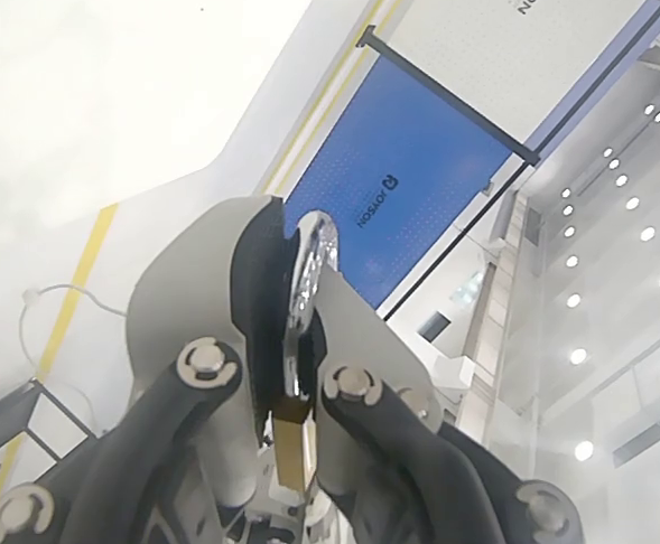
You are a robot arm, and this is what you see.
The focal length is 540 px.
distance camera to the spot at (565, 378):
23.3 ft.
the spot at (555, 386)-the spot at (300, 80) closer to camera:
The spot at (300, 80).
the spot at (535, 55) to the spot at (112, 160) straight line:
9.1 ft.
